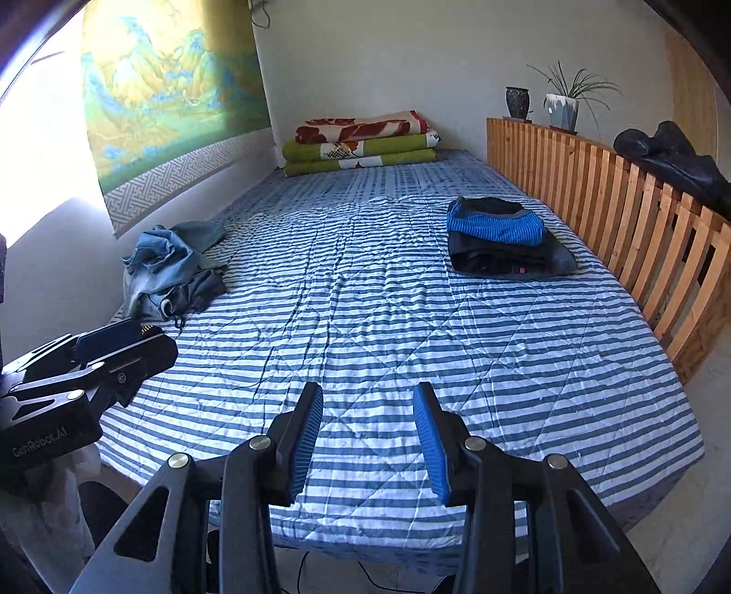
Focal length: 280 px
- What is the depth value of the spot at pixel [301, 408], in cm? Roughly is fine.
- 10 centimeters
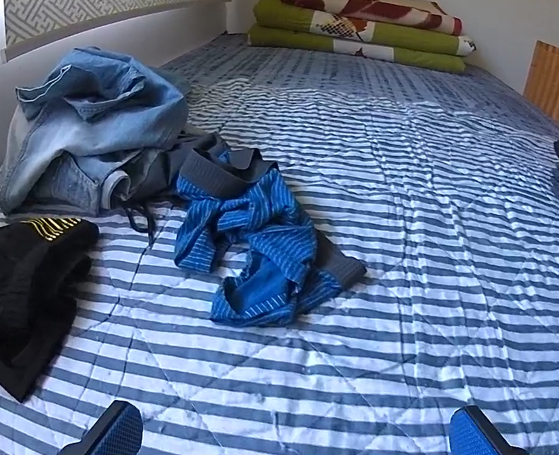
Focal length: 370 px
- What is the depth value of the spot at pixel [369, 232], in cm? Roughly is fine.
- 40 centimeters
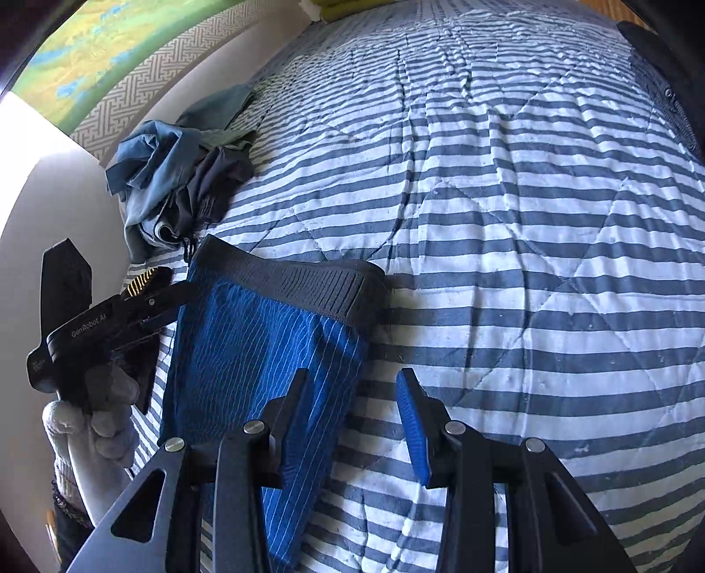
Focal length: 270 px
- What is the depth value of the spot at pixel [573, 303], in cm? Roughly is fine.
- 11 centimeters
